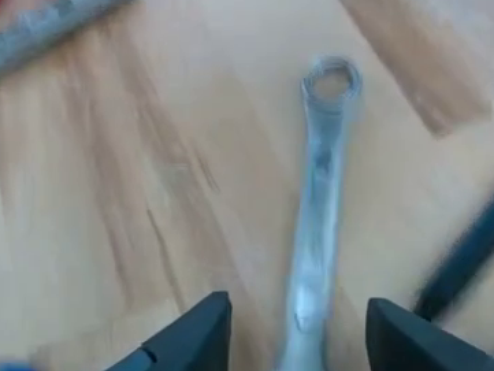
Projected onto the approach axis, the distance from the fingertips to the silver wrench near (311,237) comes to 2.3 centimeters.
